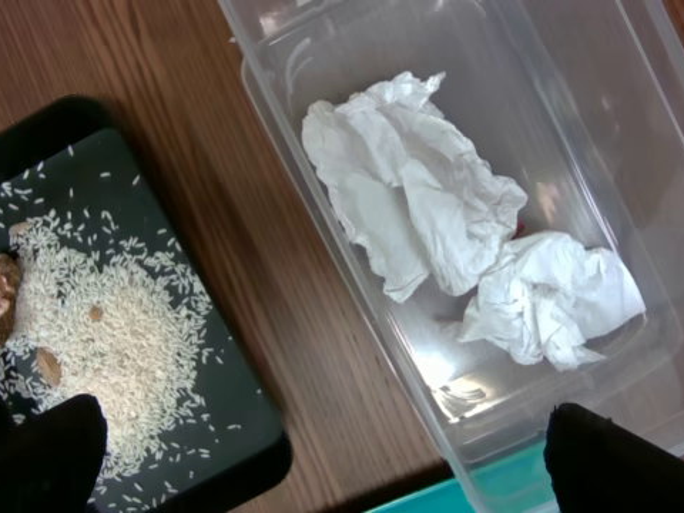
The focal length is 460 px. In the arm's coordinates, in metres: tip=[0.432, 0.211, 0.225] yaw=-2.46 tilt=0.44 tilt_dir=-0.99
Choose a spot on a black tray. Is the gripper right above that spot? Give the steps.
Black tray: pixel (67, 137)
Spot straight below the gripper: (312, 299)
Offset right in the image ≈ -0.164 m
Offset up in the image ≈ 0.109 m
Image right, in the arm's axes = (cos(yaw), sin(yaw)) = (cos(-2.46), sin(-2.46)) = (-0.777, -0.630)
Image up, in the arm's axes = (-sin(yaw), cos(yaw)) = (0.630, -0.777)
Move = offset right × image right + offset up × image up = -0.164 × (-0.777, -0.630) + 0.109 × (0.630, -0.777) = (0.196, 0.019) m
Goal = tip + move = (0.432, 0.211) + (0.196, 0.019) = (0.628, 0.230) m
Distance to move = √(0.196² + 0.019²) = 0.197 m
Lined up (within 0.02 m)? 0.197 ≥ 0.02, so no
